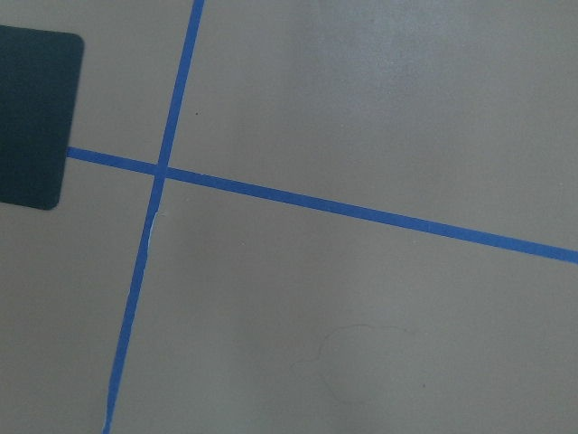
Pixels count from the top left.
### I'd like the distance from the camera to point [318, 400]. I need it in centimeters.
36.2 centimeters

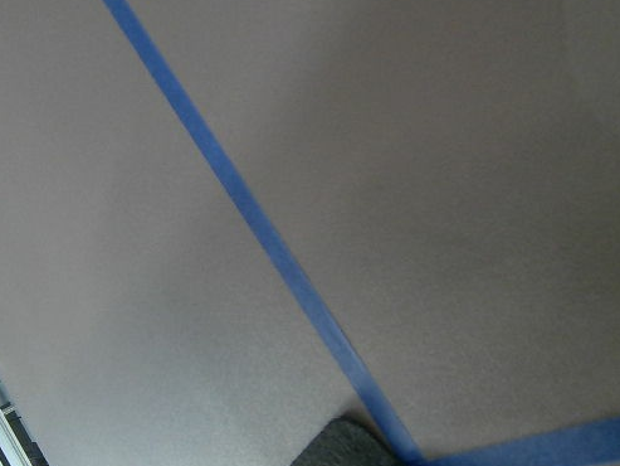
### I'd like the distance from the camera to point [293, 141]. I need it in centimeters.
17.0 centimeters

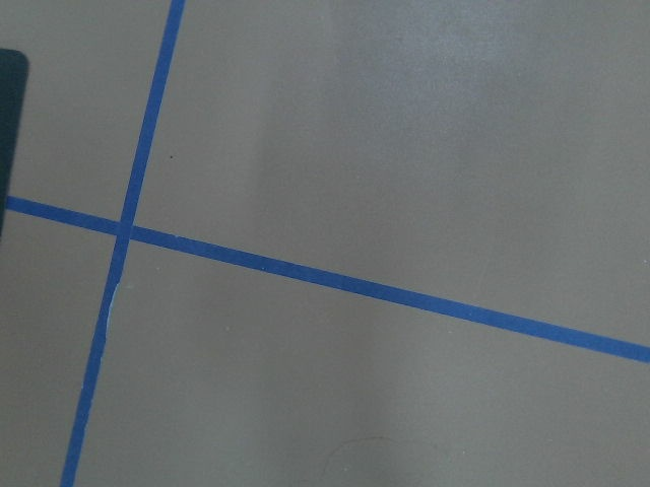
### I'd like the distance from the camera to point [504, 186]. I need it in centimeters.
30.3 centimeters

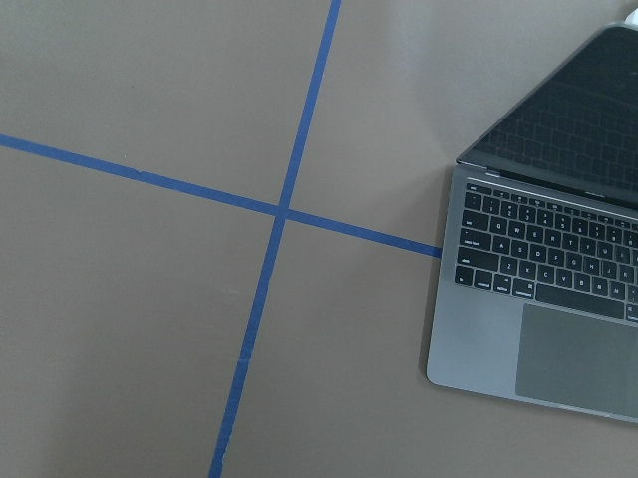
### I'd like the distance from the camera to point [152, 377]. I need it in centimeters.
38.9 centimeters

